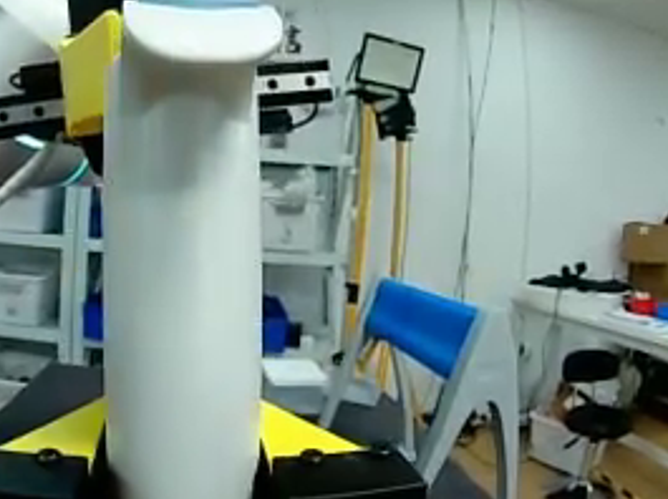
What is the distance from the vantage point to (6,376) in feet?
6.548

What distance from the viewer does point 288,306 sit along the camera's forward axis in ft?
9.022

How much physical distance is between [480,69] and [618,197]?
1343 millimetres

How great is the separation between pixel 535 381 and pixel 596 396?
0.549 metres

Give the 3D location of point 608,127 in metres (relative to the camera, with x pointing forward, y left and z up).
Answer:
(3.257, -1.947, 0.763)

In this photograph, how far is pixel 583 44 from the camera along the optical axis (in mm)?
3192

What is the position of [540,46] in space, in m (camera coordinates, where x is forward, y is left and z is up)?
(3.105, -1.413, 1.239)

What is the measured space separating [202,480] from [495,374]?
0.393m

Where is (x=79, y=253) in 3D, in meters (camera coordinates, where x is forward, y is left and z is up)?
(2.030, 1.049, -0.024)

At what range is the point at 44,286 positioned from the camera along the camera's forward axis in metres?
2.044

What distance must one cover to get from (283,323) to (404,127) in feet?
3.322

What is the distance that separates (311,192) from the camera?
2.078 metres

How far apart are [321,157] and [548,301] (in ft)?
4.385

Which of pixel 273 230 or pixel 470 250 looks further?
pixel 470 250

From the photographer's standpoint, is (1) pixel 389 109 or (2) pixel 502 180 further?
(2) pixel 502 180

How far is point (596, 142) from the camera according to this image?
3231 millimetres

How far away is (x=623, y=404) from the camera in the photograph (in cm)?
277.8

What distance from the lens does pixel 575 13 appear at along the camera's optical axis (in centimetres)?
317.6

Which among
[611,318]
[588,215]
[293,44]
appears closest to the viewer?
[611,318]

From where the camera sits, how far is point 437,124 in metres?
2.937

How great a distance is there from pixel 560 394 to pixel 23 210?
8.705 ft

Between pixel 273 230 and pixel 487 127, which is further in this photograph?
pixel 487 127

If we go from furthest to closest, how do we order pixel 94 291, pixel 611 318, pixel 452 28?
pixel 452 28 → pixel 94 291 → pixel 611 318
